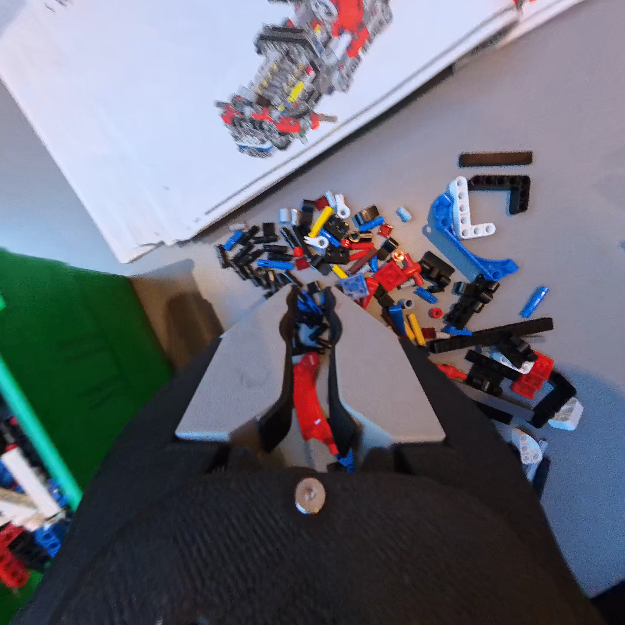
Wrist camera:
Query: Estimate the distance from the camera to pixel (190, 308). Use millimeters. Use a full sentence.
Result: The photo places pixel (190, 308) at a depth of 184 mm.
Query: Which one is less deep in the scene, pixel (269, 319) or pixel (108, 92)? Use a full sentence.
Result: The nearer to the camera, of pixel (269, 319) and pixel (108, 92), is pixel (269, 319).
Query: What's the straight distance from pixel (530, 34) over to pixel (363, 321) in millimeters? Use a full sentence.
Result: The estimated distance from pixel (363, 321) to pixel (530, 34) is 228 mm.
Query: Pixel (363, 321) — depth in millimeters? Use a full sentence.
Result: The estimated depth of pixel (363, 321) from the camera is 103 mm.
